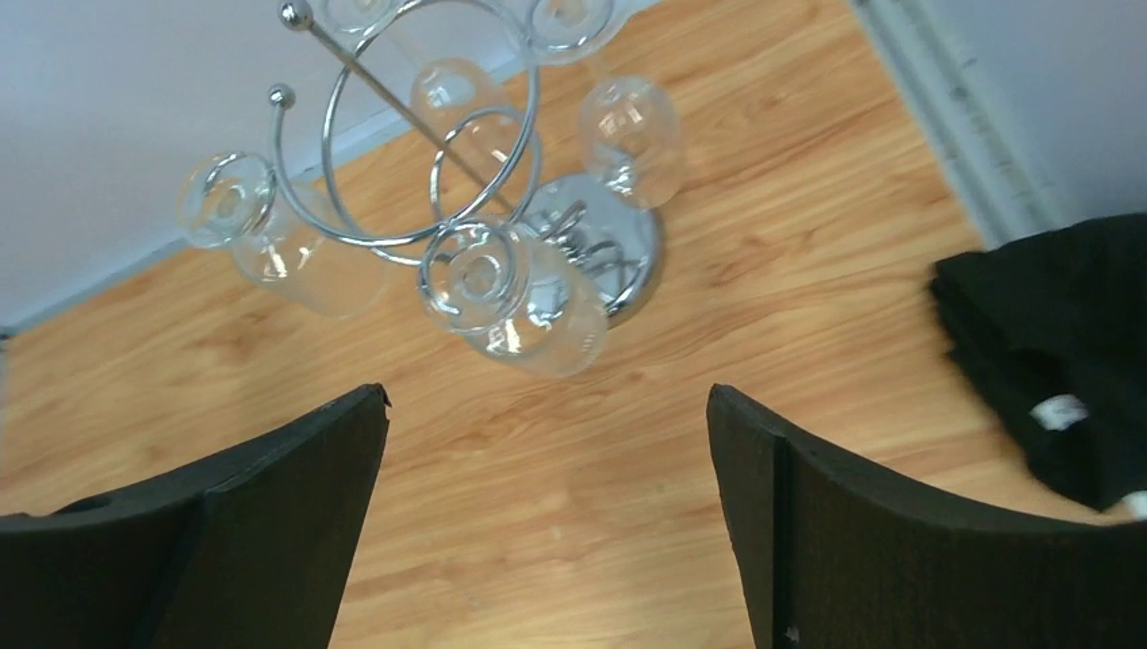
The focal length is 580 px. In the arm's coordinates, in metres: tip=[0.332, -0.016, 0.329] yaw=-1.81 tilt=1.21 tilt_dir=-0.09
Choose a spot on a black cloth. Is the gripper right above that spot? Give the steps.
Black cloth: pixel (1040, 300)
Spot straight below the gripper: (717, 472)
Offset right in the picture ~ 0.194 m
Offset up in the picture ~ 0.085 m
Picture right, in the arm's axes = (cos(yaw), sin(yaw)) = (cos(-1.81), sin(-1.81)) = (-0.237, -0.972)
Picture up, in the arm's axes = (-sin(yaw), cos(yaw)) = (0.972, -0.237)
Move = offset right * picture right + offset up * picture up = 0.194 * (-0.237, -0.972) + 0.085 * (0.972, -0.237) = (0.037, -0.209) m
Target = tip + move = (0.332, -0.016) + (0.037, -0.209) = (0.369, -0.225) m
Distance to move = sqrt(0.037**2 + (-0.209)**2) = 0.212 m
Lined up (within 0.02 m)? 0.212 >= 0.02, so no
